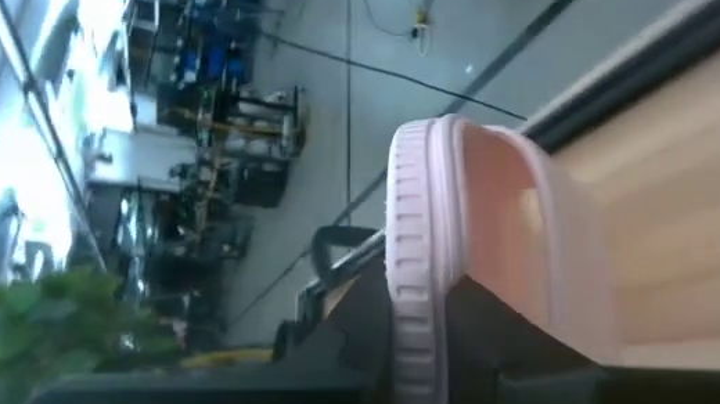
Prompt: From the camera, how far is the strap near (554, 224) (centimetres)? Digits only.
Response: 11.2

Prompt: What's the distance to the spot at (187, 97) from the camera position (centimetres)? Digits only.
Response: 490.7

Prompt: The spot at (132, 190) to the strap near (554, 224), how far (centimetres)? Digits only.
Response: 527.0

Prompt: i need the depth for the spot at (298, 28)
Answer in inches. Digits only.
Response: 213.6

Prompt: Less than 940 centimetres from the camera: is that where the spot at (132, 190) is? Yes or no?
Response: yes

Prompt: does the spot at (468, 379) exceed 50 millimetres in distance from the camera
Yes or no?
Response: yes

